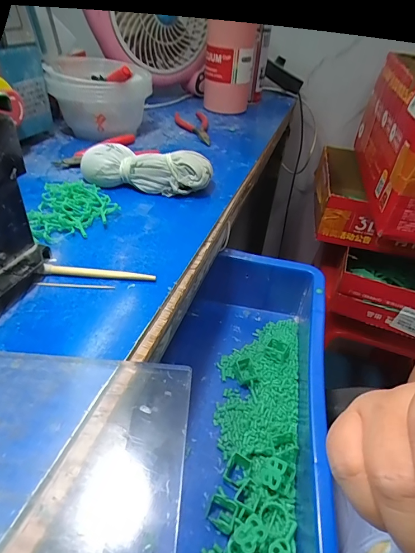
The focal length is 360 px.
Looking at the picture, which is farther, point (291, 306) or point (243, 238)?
point (243, 238)

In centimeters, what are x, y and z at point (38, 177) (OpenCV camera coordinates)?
(-18.7, -10.9, 40.3)

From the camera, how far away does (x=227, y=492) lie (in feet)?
0.976

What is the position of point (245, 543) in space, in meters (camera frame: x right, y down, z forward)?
(0.027, 0.189, 0.258)

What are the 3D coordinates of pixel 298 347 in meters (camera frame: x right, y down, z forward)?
(0.103, 0.080, 0.410)

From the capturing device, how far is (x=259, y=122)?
0.615m

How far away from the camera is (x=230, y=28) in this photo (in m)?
0.667

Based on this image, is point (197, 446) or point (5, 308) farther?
point (197, 446)

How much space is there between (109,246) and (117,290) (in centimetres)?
5.8

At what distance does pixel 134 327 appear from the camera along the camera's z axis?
24.8 centimetres

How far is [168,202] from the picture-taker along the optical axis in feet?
1.256

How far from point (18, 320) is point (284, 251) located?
79.5 centimetres

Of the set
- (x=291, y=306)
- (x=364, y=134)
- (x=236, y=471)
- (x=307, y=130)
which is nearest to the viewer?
(x=236, y=471)

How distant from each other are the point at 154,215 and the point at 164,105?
1.200 feet

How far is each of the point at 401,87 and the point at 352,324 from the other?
395 mm

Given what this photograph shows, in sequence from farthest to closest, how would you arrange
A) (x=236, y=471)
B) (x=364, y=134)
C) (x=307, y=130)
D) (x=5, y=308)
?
(x=307, y=130), (x=364, y=134), (x=236, y=471), (x=5, y=308)

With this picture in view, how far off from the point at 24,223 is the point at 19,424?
14.8 cm

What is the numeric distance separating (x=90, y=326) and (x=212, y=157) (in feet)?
1.063

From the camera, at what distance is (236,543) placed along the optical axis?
0.851ft

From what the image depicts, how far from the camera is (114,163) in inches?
14.99

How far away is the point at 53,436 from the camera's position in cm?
18.2

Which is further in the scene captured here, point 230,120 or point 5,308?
point 230,120

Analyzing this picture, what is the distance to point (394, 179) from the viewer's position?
19.68 inches
